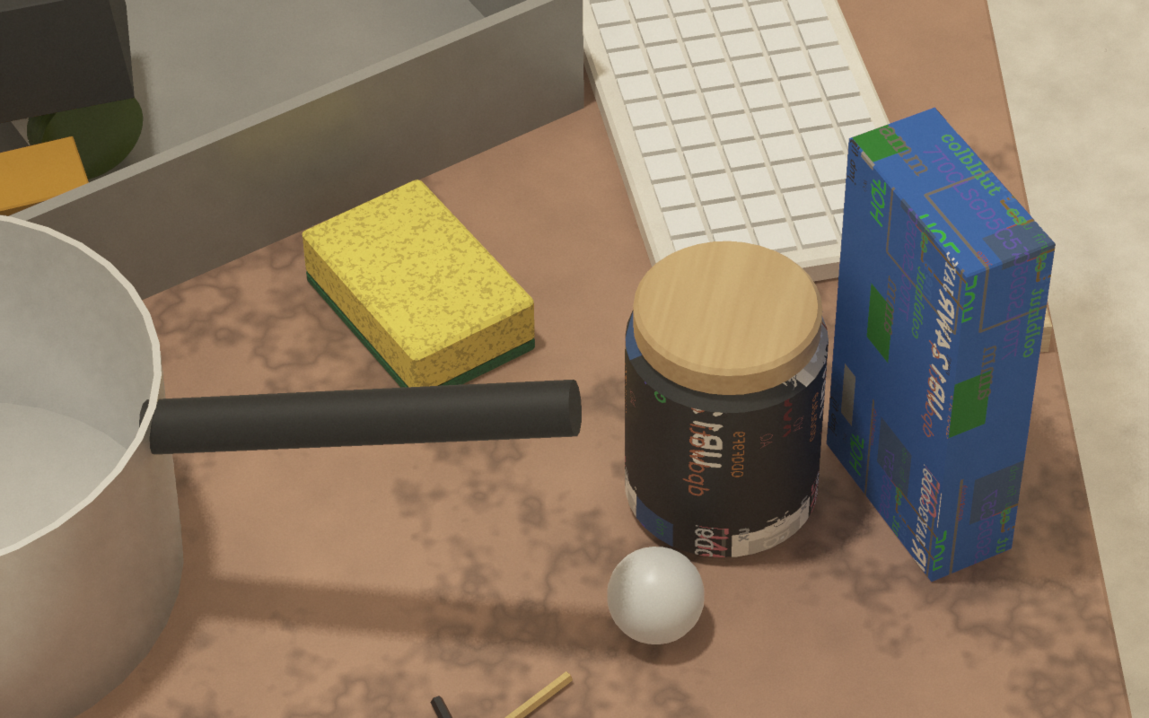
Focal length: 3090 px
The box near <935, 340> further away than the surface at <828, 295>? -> No
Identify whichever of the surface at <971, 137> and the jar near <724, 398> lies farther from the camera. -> The surface at <971, 137>
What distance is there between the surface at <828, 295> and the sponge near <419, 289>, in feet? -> 0.6 feet
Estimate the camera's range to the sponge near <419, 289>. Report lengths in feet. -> 4.5 feet
